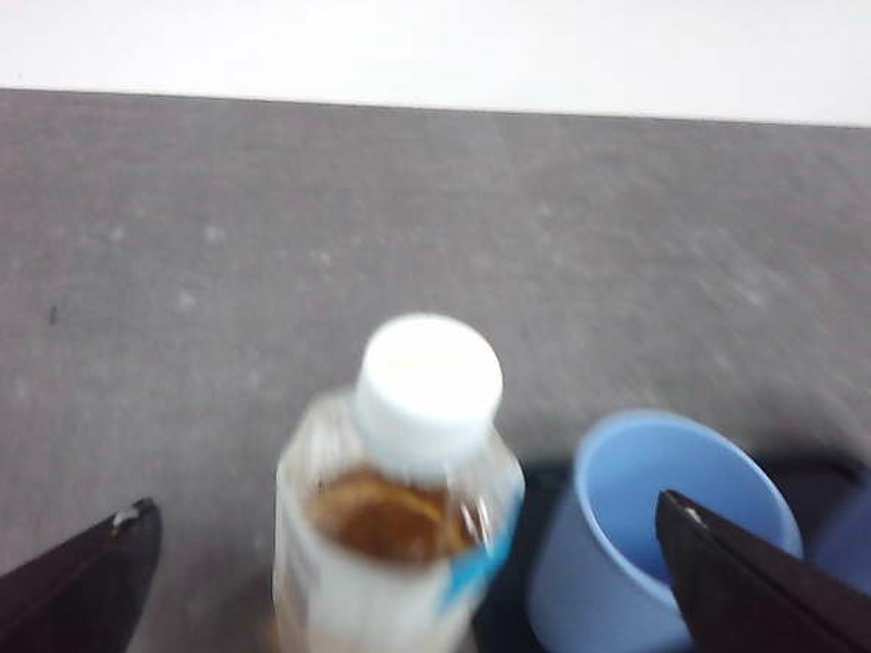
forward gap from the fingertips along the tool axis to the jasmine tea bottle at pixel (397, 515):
2 cm
